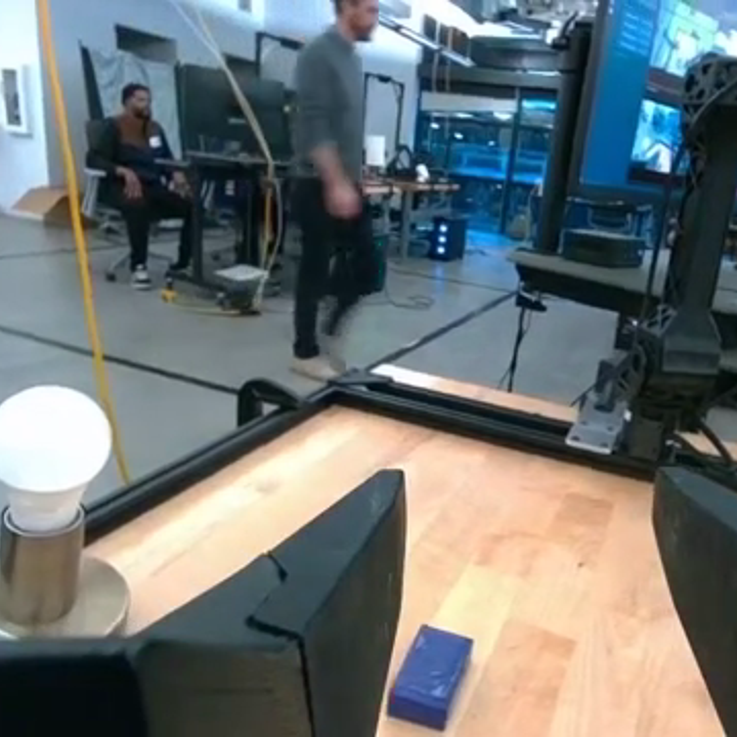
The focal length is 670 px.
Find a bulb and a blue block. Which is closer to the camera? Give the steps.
Bulb: at (48, 426), depth ≈ 33.6 cm
Blue block: at (426, 686), depth ≈ 37.2 cm
Depths: 33.6 < 37.2
Closer: bulb
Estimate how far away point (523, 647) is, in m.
0.438
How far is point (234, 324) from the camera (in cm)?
419.1
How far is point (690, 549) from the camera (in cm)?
9.2
